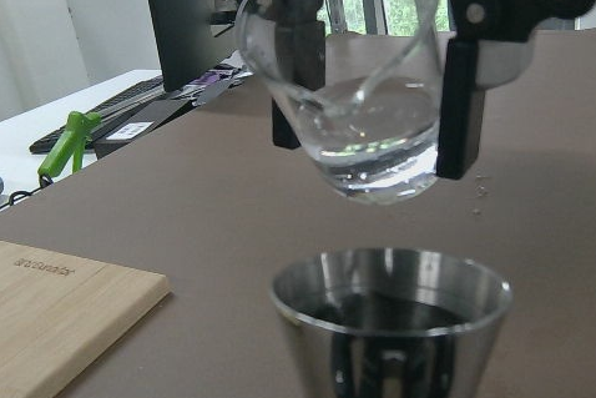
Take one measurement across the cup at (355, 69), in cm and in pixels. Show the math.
Actual size ≈ 4.8 cm
Opposite edges: (253, 69), (442, 69)
Size in the image = 442 − 253 = 189 px
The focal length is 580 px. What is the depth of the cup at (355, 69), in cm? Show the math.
Depth = focal length × actual size ÷ size in the image = 580 × 4.8 ÷ 189 = 14.7 cm
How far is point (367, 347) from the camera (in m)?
0.115
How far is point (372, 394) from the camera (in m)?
0.123
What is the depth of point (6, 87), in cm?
245.0
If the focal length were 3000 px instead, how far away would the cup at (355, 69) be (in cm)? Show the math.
Depth = focal length × actual size ÷ size in the image = 3000 × 4.8 ÷ 189 = 76.2 cm
